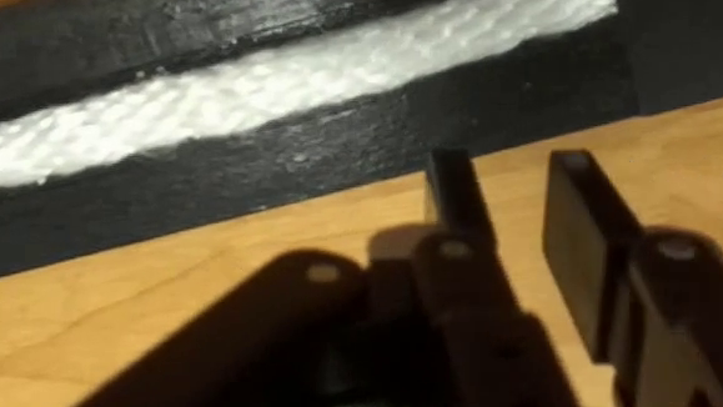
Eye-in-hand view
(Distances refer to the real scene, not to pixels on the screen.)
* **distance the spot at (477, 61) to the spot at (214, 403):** 5.3 in.
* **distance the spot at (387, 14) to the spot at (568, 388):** 5.2 in.
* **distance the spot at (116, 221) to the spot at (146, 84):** 1.6 in.
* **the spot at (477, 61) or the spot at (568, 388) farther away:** The spot at (477, 61).
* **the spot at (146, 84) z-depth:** 8.6 in.
